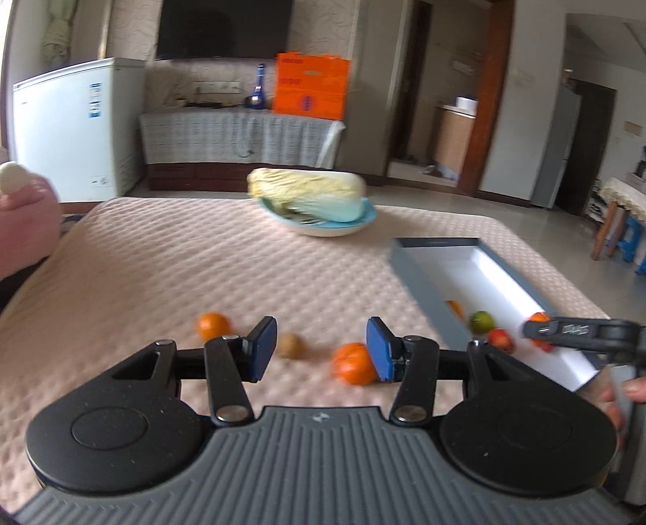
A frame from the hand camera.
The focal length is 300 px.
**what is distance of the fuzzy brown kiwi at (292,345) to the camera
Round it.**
26cm

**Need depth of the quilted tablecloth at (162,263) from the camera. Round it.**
36cm

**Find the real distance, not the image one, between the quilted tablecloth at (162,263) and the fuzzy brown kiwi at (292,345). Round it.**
22cm

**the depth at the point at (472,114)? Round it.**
259cm

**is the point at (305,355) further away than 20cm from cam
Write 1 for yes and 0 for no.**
1

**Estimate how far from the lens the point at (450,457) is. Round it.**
4cm

